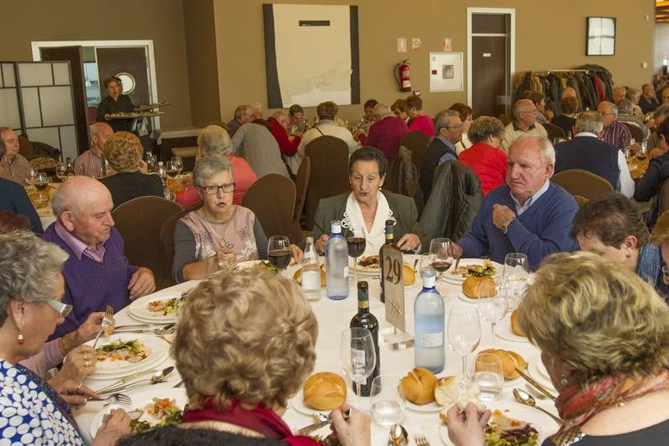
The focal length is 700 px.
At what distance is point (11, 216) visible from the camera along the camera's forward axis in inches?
92.8

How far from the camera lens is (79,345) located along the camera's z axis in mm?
2393

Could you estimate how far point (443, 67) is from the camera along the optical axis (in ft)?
36.6

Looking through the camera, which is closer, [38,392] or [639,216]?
[38,392]

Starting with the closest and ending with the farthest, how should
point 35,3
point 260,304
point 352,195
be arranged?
1. point 260,304
2. point 352,195
3. point 35,3

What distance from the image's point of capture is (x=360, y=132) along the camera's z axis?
29.7 ft

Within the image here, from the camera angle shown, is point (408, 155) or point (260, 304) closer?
point (260, 304)

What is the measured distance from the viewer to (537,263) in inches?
125

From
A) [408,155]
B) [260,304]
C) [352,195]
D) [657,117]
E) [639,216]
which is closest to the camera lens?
[260,304]

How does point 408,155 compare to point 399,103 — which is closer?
point 408,155

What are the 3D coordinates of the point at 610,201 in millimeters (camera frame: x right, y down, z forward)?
(998, -78, 2468)

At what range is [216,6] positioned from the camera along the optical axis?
31.2 ft

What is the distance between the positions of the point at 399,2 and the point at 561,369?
986 centimetres

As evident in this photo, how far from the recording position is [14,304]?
172 cm

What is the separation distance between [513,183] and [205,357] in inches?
95.9

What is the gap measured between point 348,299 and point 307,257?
394mm

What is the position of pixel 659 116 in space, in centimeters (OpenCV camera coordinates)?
(399, -131, 834)

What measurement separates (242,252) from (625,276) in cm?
226

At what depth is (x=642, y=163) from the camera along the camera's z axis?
671 cm

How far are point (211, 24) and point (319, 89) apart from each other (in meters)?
1.79

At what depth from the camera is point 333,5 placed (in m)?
10.2

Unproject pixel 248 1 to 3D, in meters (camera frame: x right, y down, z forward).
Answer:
(-1.16, -3.02, 9.64)

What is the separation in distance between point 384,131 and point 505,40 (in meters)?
5.24
